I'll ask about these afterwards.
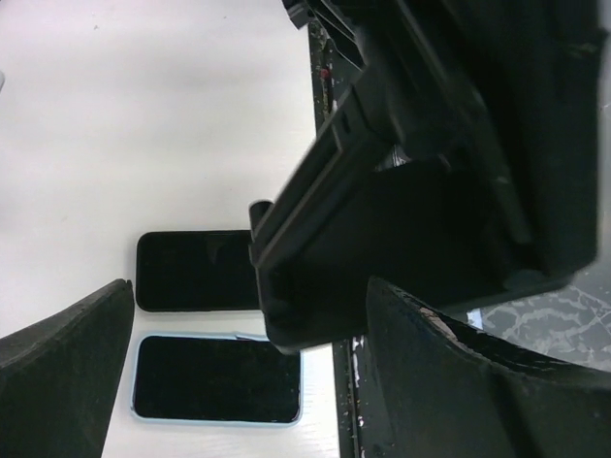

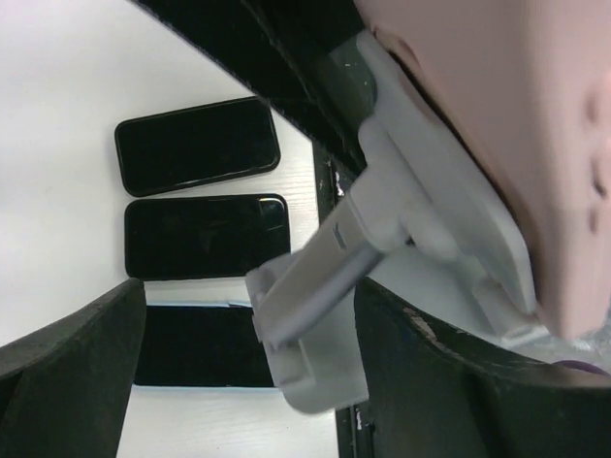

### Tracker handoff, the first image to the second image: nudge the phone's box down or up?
up

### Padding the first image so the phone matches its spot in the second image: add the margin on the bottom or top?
bottom

